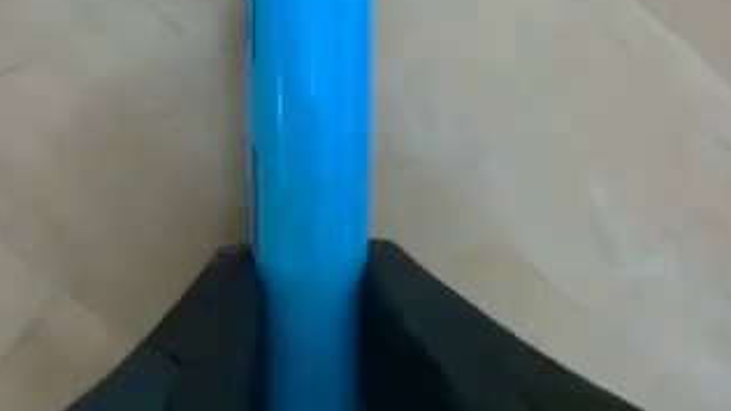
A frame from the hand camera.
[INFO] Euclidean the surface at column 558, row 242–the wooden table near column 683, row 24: 3 cm
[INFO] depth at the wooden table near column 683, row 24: 11 cm
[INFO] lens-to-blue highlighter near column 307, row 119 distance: 8 cm
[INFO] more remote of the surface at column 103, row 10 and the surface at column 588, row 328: the surface at column 588, row 328
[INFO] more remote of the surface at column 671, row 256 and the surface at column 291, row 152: the surface at column 671, row 256
